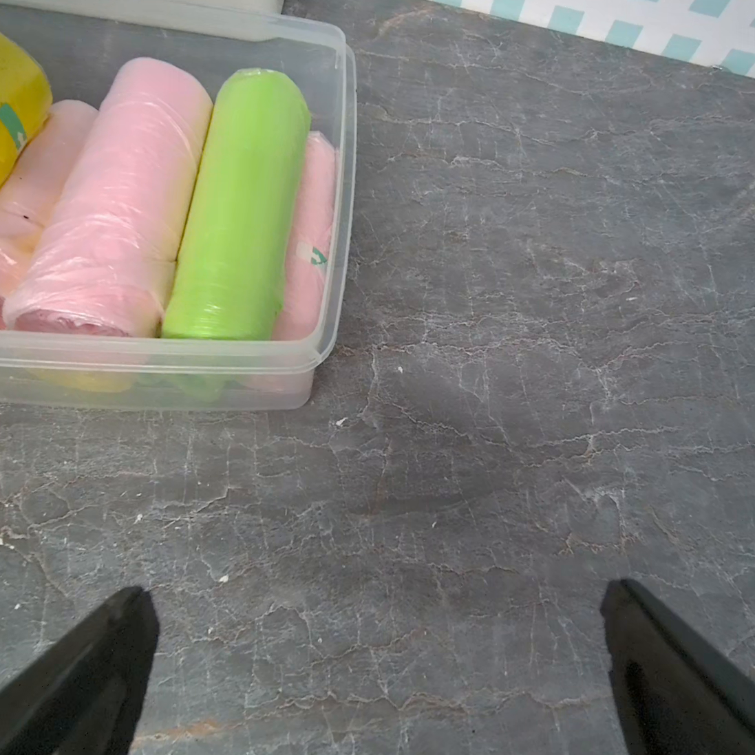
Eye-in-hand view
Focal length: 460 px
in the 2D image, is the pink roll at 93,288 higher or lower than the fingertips In the 2D image, the pink roll at 93,288 appears higher than the fingertips.
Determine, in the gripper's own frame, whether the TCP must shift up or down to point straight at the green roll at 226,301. Shift up.
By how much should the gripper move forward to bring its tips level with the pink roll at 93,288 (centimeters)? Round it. 11 cm.
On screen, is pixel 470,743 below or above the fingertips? In the camera image, pixel 470,743 is below the fingertips.
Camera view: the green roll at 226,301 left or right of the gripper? Left!
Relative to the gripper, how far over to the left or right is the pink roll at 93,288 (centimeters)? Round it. It's 11 cm to the left.
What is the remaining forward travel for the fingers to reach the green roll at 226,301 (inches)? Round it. 5 in more.
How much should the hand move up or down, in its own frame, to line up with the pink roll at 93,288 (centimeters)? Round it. It's 3 cm up.
